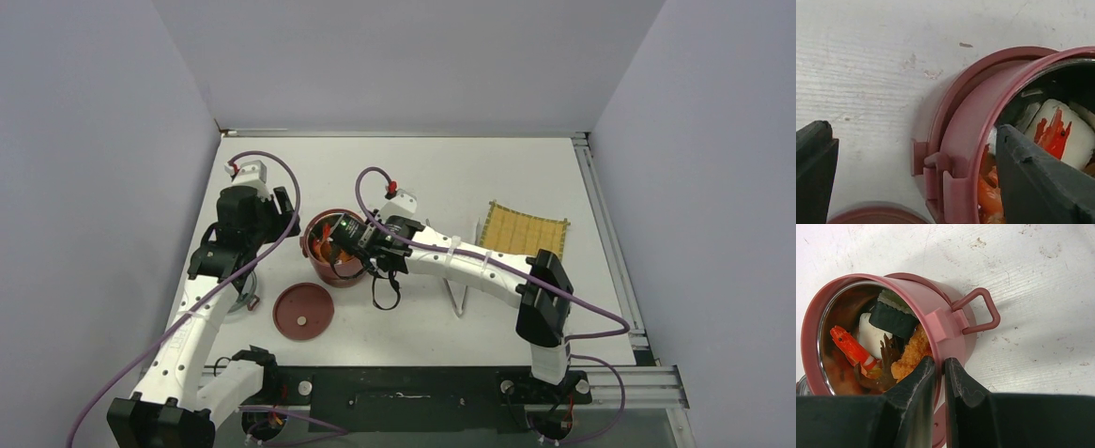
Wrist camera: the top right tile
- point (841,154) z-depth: 13.4 in
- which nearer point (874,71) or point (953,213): Point (953,213)
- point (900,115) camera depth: 14.0 in
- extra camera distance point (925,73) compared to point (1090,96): 4.6 in
